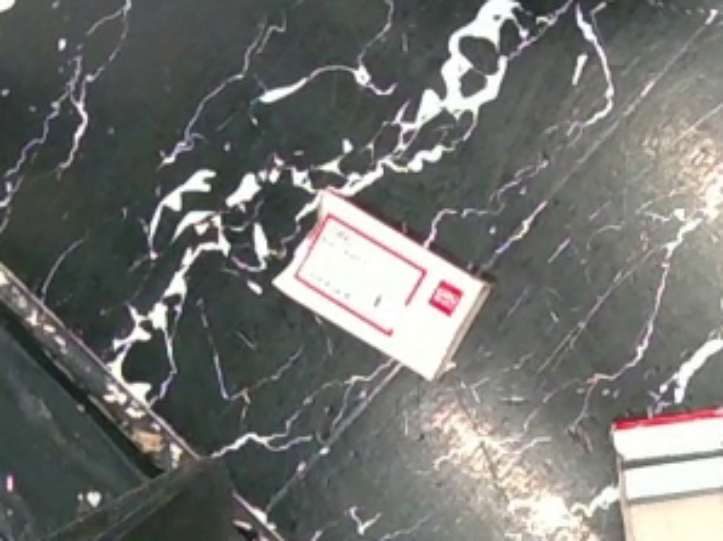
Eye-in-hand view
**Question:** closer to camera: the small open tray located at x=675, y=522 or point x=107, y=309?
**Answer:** small open tray located at x=675, y=522

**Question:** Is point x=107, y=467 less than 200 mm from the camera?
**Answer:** no

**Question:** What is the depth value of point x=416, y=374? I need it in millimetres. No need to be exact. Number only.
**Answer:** 343

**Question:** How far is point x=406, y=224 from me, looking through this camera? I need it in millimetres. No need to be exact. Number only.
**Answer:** 346

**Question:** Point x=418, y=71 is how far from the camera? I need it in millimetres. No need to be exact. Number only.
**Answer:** 347

